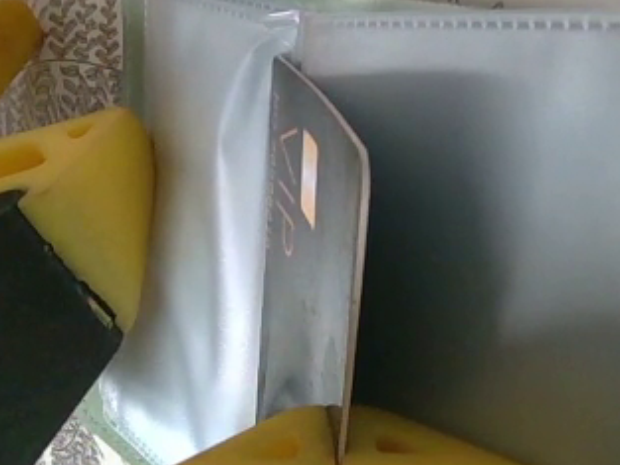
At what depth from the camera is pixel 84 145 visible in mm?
136

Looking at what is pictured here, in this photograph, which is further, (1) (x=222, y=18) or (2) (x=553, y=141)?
(1) (x=222, y=18)

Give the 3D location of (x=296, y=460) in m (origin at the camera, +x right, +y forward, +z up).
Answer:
(-0.001, 0.080, -0.022)

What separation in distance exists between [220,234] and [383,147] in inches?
2.03

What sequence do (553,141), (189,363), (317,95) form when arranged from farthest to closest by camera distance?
(189,363) → (317,95) → (553,141)

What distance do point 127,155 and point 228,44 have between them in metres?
0.04

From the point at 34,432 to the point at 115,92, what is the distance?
0.262ft

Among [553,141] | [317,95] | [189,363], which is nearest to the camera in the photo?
[553,141]

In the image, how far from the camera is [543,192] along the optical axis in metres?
0.07

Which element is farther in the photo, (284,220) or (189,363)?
(189,363)

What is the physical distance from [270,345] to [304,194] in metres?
0.03

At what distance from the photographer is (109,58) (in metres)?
0.18

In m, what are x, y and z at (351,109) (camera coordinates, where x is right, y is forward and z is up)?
(0.005, 0.094, 0.015)

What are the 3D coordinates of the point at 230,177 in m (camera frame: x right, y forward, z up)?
(-0.013, 0.129, 0.009)

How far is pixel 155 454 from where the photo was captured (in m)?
0.17

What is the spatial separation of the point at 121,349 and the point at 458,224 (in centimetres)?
11.5

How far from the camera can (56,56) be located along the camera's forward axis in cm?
21.9

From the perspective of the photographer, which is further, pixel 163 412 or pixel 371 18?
pixel 163 412

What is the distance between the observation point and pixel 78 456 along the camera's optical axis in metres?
0.23

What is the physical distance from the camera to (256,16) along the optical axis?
0.381 ft

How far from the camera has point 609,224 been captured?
6.8cm

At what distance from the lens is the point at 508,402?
80 mm

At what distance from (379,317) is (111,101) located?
0.11 metres
